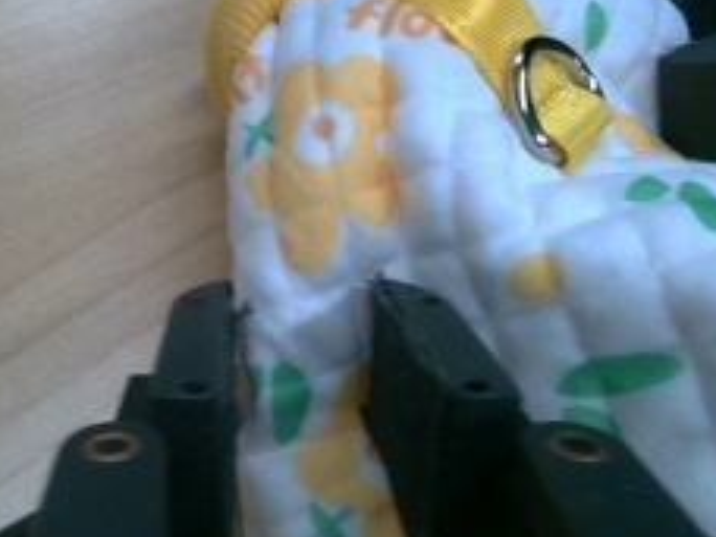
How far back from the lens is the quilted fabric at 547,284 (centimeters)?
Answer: 9.5
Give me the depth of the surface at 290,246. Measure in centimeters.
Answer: 9.3
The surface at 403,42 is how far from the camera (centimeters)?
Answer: 11.3
